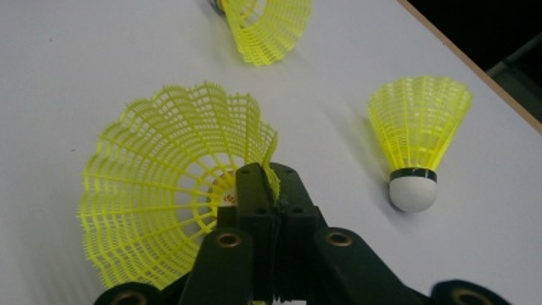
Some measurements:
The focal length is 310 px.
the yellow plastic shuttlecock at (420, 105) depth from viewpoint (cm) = 19
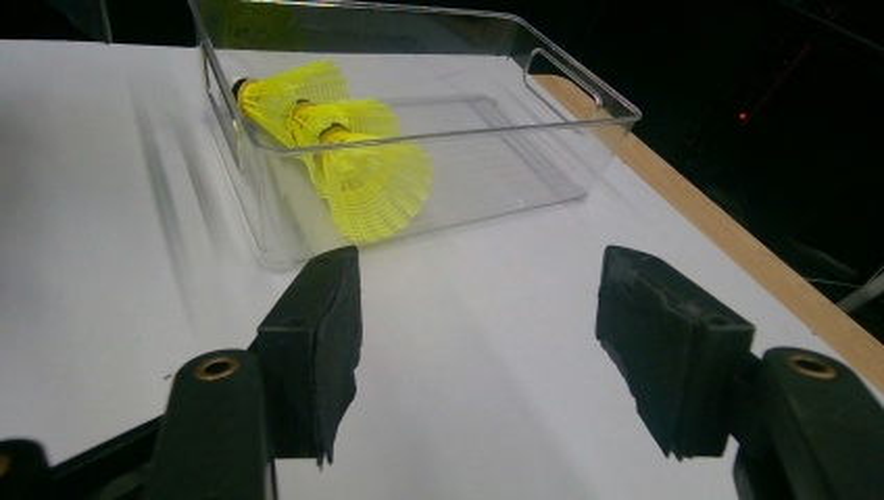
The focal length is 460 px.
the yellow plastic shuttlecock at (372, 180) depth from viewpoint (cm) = 23
